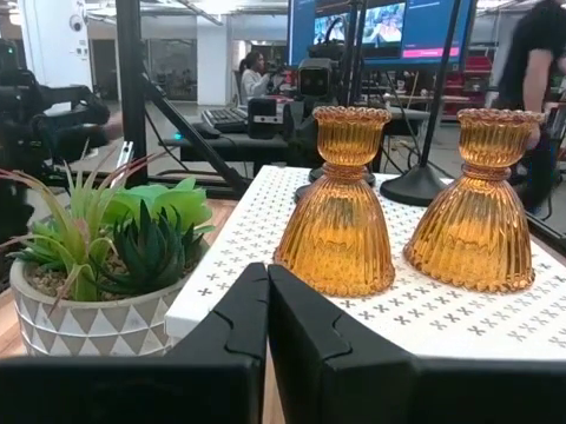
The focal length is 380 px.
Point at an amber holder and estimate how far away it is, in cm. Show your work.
Pixel: (469, 245)
Opposite edges: (467, 288), (477, 109)
Apparent size = sqrt((477 - 467)^2 + (288 - 109)^2) = 179 px
Physical size: about 9.7 cm
Depth = focal length * physical size / apparent size = 380 * 9.7 / 179 = 20.6 cm
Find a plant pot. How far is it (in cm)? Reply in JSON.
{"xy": [97, 329], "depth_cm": 24.8}
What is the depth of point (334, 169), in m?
0.21
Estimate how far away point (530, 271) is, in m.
0.21
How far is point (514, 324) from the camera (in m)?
0.18
